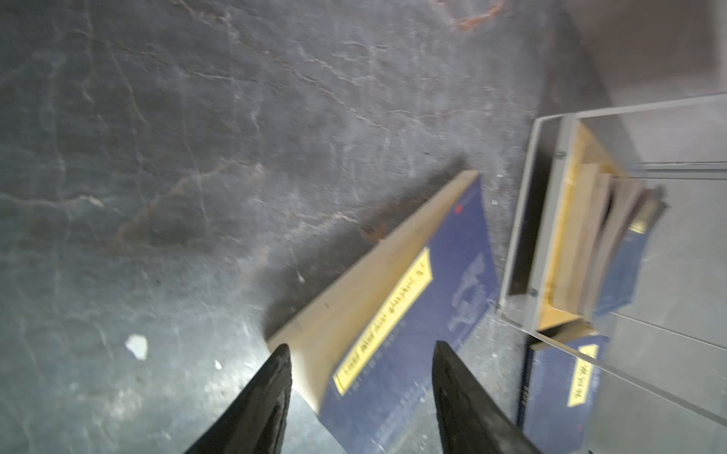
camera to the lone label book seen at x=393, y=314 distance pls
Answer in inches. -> roughly 6.3 in
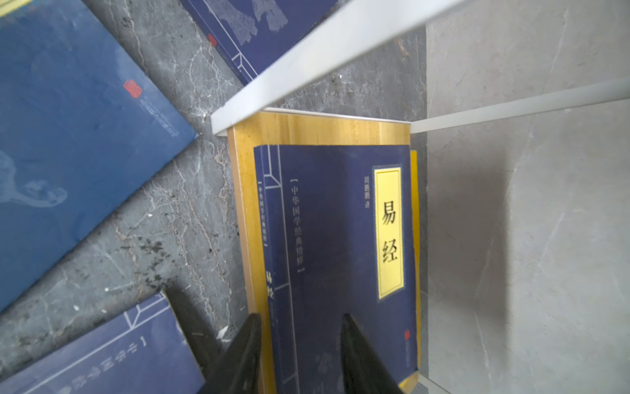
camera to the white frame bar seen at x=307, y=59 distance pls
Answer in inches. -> roughly 2.5 in
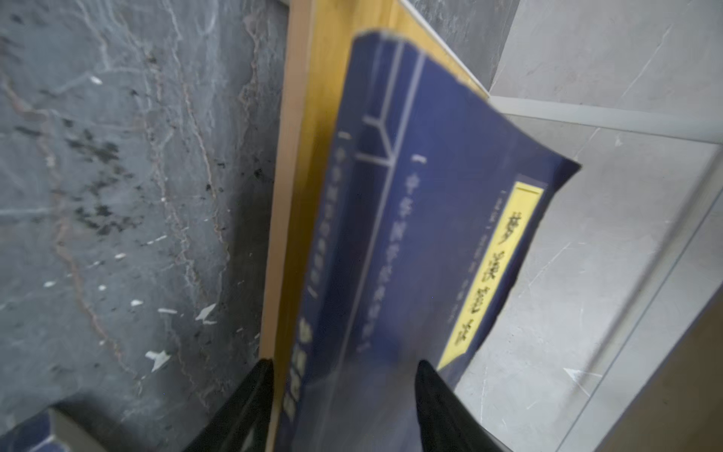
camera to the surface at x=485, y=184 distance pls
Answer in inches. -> roughly 3.3 in
